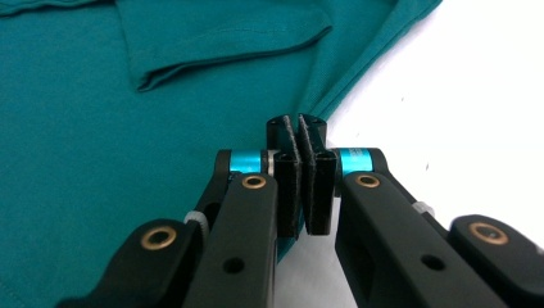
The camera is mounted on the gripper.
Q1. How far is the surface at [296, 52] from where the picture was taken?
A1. roughly 17.7 cm

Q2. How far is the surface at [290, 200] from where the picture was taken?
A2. roughly 9.0 cm

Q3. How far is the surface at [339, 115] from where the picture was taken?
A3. roughly 12.7 cm

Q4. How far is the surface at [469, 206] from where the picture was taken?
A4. roughly 10.1 cm

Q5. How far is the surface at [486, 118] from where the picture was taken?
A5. roughly 11.7 cm

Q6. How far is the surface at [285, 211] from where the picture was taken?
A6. roughly 9.1 cm

